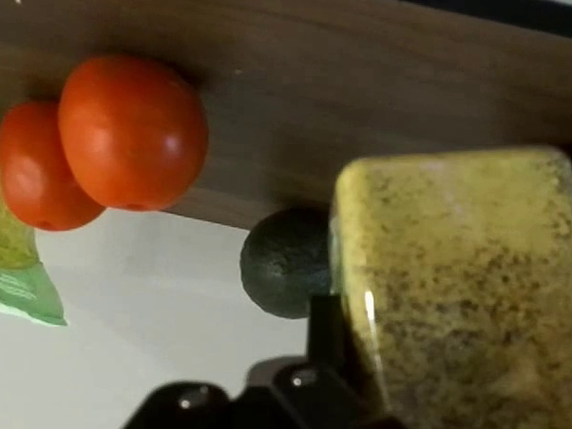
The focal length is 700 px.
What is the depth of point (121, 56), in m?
0.270
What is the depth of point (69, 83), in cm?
26.9
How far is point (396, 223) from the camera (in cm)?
14.9
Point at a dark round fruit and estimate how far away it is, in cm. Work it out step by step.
Pixel: (286, 252)
Endpoints: (283, 211), (286, 317)
Span in the image = sqrt((286 - 283)**2 + (317 - 211)**2) = 106 px
Actual span ~ 6.3 cm
Depth = focal length * actual span / span in the image = 700 * 6.3 / 106 = 41.6 cm
